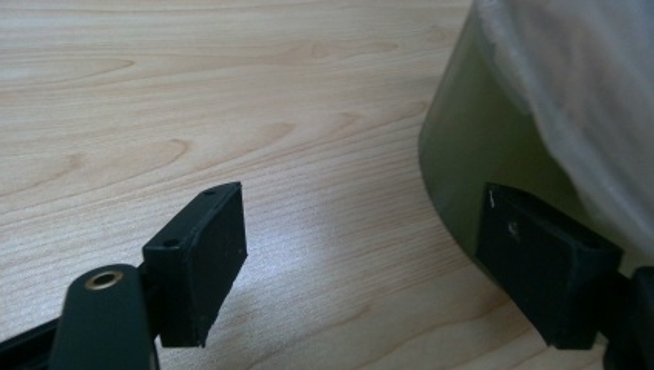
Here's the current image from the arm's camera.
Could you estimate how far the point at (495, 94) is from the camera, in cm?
11.3 cm
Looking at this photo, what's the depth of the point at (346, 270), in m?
0.132 m
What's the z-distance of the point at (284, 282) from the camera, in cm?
12.5 cm
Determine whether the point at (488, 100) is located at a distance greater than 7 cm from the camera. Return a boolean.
true
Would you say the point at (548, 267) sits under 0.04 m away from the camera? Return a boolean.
false
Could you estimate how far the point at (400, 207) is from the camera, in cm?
15.5 cm
